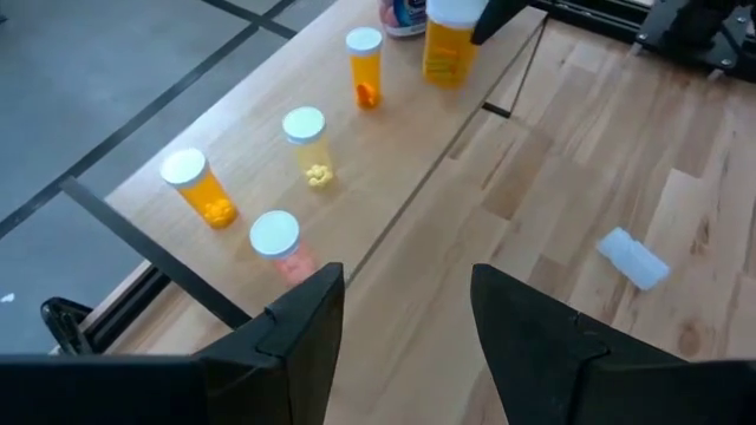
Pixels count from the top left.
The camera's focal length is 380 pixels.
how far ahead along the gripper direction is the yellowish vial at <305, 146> 14.9 centimetres ahead.
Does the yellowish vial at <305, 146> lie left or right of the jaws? I'd say left.
